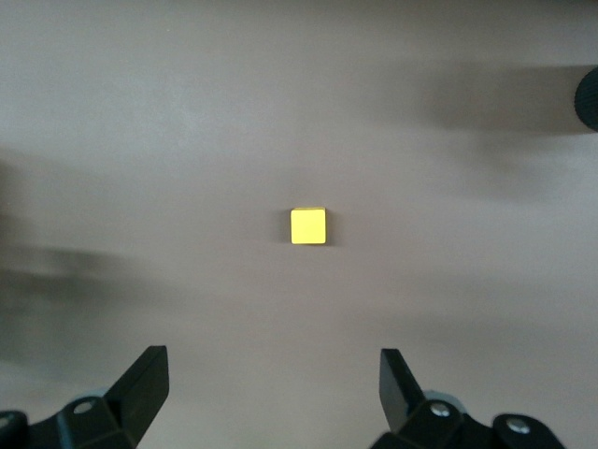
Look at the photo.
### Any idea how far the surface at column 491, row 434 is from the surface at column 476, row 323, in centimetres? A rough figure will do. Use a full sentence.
The surface at column 491, row 434 and the surface at column 476, row 323 are 55 cm apart.

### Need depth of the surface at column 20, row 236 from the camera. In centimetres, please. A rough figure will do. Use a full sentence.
The camera is separated from the surface at column 20, row 236 by 62 cm.

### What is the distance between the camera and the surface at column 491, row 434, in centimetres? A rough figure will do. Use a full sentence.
From the lens, the surface at column 491, row 434 is about 10 cm away.

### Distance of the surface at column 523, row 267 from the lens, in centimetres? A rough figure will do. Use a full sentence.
From the lens, the surface at column 523, row 267 is about 56 cm away.

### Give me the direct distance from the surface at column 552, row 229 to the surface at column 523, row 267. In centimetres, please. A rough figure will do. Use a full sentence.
As the crow flies, the surface at column 552, row 229 to the surface at column 523, row 267 is 7 cm.

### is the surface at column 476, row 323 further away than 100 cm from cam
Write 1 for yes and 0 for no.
0

